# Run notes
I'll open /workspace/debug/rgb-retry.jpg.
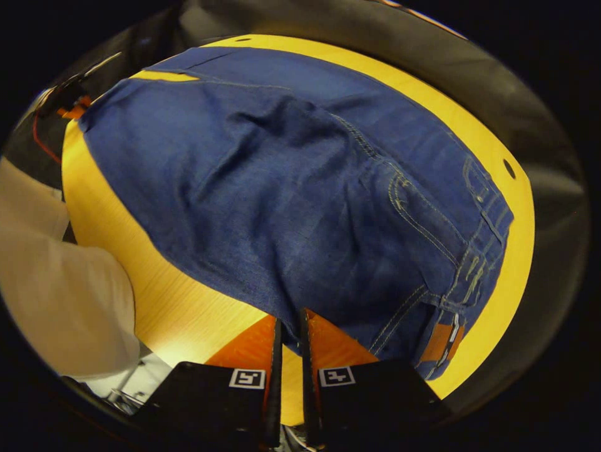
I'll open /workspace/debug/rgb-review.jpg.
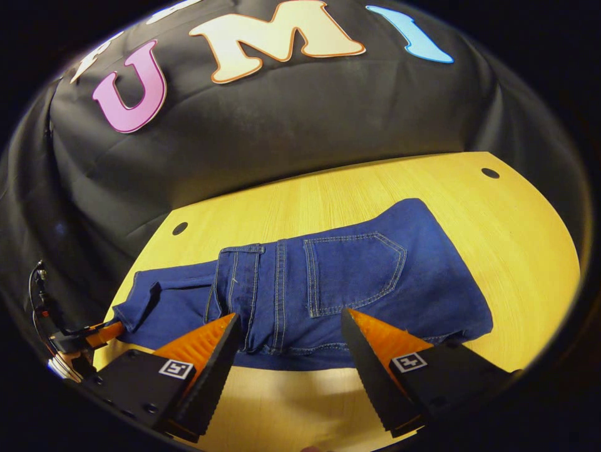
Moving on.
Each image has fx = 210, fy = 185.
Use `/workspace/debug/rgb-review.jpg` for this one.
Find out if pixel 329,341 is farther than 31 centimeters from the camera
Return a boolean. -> False
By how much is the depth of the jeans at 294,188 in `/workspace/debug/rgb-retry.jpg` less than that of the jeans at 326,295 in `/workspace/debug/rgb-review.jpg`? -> 5.8 centimeters.
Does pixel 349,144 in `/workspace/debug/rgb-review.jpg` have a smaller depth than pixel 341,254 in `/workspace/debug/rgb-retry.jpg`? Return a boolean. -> False
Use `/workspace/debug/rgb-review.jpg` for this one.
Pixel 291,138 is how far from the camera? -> 44.0 centimeters.
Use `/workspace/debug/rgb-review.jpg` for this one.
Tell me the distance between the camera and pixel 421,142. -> 43.4 centimeters.
